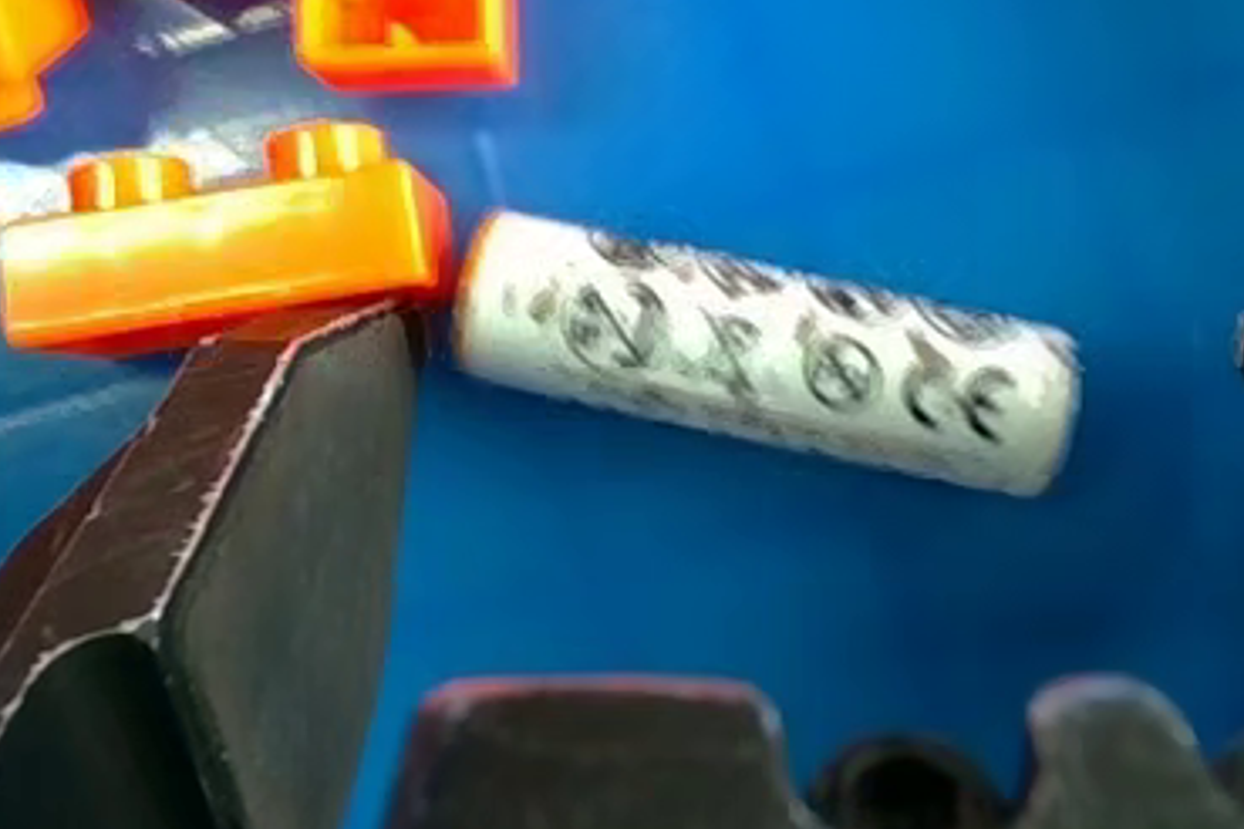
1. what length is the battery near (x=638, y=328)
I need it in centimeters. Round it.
5 cm
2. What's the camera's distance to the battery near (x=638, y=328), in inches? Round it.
4 in
